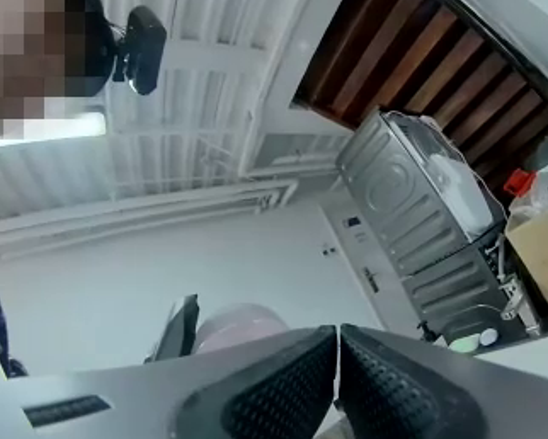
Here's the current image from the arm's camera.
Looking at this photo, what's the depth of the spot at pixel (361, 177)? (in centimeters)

136.7

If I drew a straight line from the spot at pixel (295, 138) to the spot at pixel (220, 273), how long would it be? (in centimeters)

148.5

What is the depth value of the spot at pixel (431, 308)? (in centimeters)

111.1

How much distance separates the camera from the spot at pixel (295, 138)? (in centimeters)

240.4

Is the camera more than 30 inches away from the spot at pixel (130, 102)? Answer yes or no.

yes

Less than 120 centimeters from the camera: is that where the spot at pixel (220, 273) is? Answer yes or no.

no

